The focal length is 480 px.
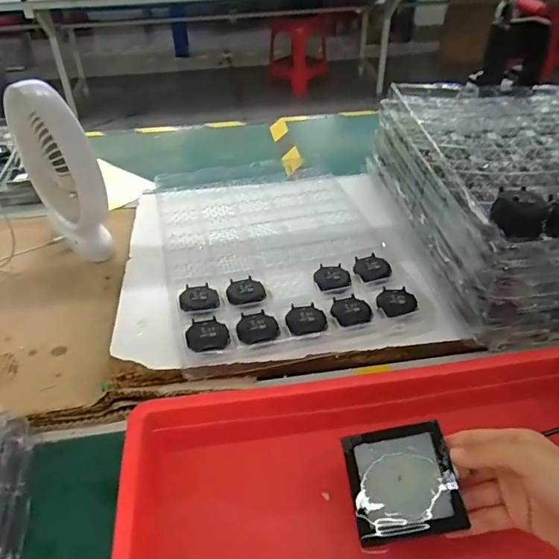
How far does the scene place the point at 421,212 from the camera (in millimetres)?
650

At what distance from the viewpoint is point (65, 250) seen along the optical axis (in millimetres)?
722

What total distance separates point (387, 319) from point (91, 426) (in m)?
0.343

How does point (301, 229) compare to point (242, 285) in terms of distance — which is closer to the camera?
point (242, 285)

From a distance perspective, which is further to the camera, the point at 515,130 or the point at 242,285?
the point at 515,130

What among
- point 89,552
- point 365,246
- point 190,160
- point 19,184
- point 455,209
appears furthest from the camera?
point 190,160

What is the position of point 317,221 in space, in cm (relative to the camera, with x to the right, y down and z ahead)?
(5.7, -8.8, 72.1)

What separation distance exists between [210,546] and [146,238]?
0.436 metres

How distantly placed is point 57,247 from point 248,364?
0.387m

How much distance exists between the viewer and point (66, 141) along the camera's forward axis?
23.16 inches

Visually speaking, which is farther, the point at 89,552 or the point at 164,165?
the point at 164,165

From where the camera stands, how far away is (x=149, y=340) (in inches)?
21.73

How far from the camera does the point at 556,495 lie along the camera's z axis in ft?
0.984

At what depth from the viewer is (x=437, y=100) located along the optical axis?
2.492ft

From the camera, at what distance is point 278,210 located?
0.761m

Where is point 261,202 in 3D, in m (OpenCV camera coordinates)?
(-0.030, -0.127, 0.785)

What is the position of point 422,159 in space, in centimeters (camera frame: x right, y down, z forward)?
(19.4, -16.3, 64.8)

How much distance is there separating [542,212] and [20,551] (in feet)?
1.862

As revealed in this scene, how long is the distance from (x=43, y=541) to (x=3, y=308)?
1.088 feet

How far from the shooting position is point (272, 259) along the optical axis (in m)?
0.671

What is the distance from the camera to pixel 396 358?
1.807 feet

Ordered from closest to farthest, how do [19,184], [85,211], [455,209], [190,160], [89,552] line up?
1. [89,552]
2. [455,209]
3. [85,211]
4. [19,184]
5. [190,160]

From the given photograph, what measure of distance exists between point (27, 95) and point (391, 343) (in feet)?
1.753
